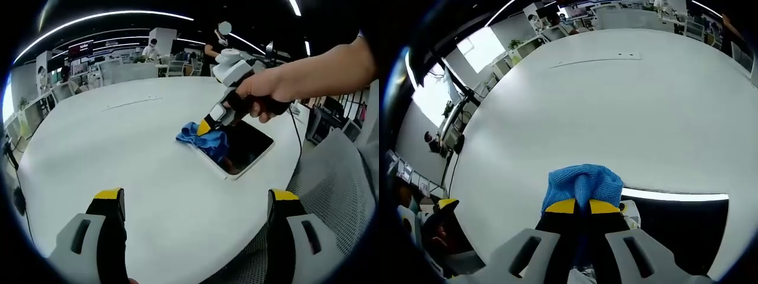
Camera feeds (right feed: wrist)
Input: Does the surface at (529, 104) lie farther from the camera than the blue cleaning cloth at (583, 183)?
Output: Yes
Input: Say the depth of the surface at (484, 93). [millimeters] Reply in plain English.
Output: The camera is separated from the surface at (484, 93) by 3494 millimeters.
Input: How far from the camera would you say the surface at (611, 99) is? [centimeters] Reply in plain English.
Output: From where the picture was taken, the surface at (611, 99) is about 20.0 centimeters away.
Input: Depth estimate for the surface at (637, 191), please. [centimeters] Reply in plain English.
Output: The camera sees the surface at (637, 191) at a depth of 11.6 centimeters.
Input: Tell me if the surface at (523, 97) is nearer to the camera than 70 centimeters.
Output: Yes
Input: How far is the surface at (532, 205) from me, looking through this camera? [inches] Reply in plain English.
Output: The depth of the surface at (532, 205) is 6.0 inches.
